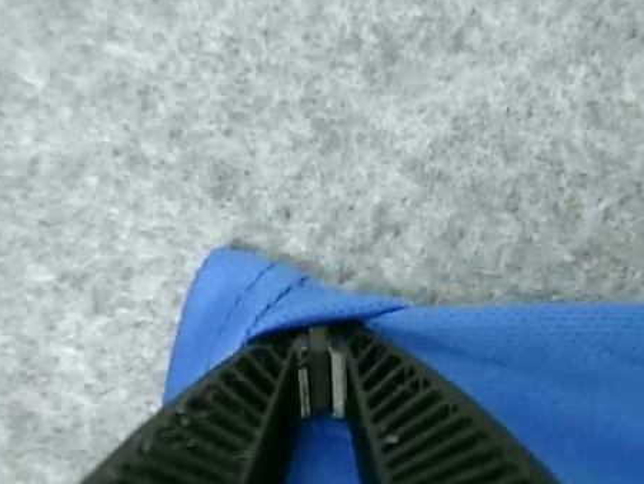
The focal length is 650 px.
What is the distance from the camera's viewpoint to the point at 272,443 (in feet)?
0.322

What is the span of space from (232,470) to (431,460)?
0.026m

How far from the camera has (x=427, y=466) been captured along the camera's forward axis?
8.4 centimetres

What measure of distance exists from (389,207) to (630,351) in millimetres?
50

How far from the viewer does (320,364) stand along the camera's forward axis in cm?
11.5

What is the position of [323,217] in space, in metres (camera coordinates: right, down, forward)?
(0.000, -0.005, 0.121)

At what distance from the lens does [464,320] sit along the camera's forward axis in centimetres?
11.7

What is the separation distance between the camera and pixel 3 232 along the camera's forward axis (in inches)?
4.92

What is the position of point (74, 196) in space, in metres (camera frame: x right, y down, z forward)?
(-0.046, -0.009, 0.124)

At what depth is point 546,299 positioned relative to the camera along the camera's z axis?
0.121m

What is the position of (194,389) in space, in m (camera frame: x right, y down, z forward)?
(-0.019, 0.022, 0.101)

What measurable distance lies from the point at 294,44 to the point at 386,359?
0.192ft

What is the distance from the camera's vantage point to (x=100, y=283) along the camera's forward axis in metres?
0.125

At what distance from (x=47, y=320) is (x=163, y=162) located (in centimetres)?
3.7

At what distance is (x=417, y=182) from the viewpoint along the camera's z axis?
12.0 centimetres

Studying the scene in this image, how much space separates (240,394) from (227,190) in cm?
3.9

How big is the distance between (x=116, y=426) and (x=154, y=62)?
69 mm

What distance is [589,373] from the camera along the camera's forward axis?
116mm
